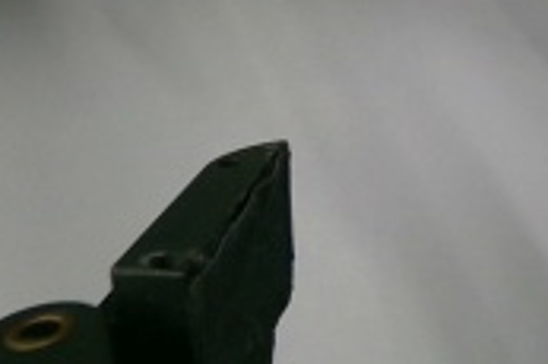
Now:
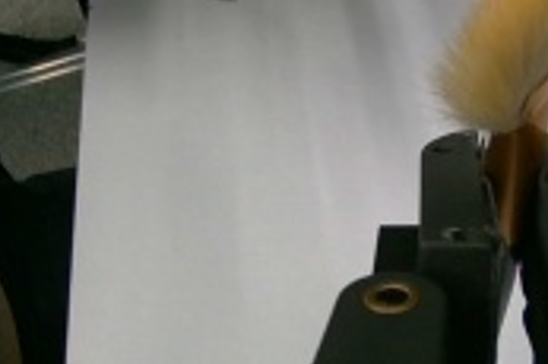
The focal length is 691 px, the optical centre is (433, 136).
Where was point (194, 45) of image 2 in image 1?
out of view
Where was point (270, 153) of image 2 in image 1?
[93, 89]
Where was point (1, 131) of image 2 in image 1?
out of view
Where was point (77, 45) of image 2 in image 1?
out of view
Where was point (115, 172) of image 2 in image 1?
out of view
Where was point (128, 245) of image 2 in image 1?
out of view
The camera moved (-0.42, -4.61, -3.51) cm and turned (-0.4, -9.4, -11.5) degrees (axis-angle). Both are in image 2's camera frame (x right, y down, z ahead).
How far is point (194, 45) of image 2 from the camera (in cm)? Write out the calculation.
Same point in image 1: out of view, so can't triangulate
Estimated depth ≈ 34.5 cm
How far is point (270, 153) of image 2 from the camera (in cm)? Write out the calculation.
Same point in image 1: (93, 89)
Lens distortion: small
Without the rotation = (93, 89) rotated by (0.4, 9.4, 11.5) degrees = (239, 35)
Shift in y = 35 − 153 = -118 px
Pixels from centre = 35 − 136 = -101 px
Depth = (focal length × move down − pixels from centre × move ahead) / shift = (691 × (-4.61) − (-101) × (-3.51)) / (-118) = (-3185.51 − 354.51) / (-118) = -3540.02 / (-118) = 30.0 cm
